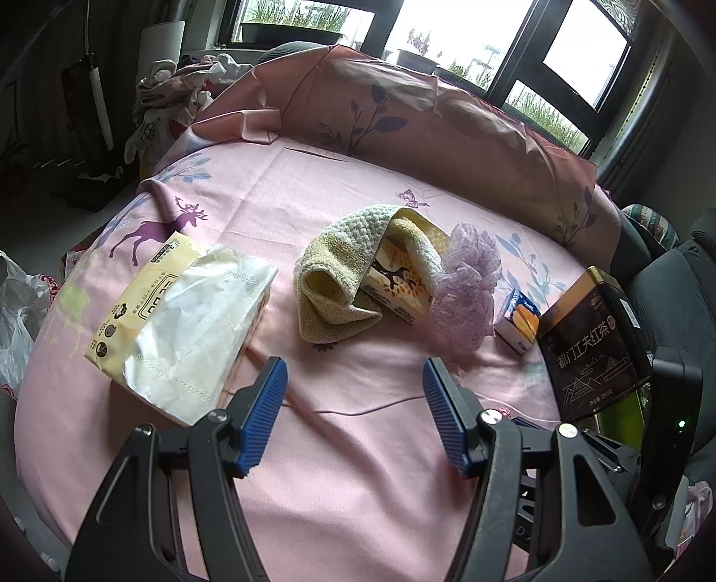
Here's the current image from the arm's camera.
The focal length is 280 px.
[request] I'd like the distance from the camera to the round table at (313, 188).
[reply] 34.7 cm
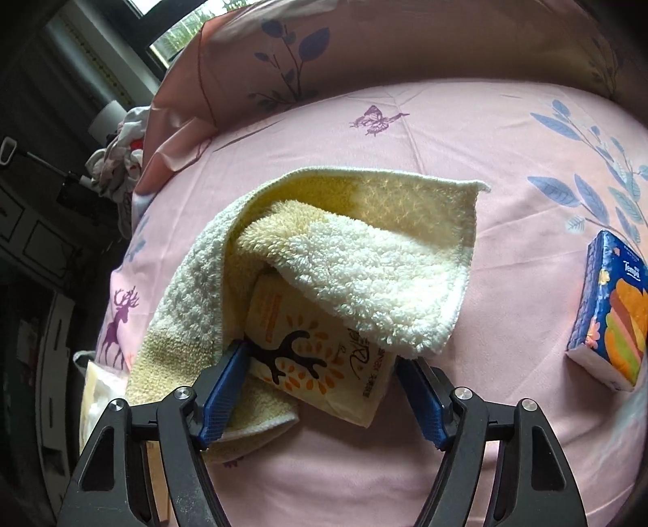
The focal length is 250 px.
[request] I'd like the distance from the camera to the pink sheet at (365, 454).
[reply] 9.6 cm
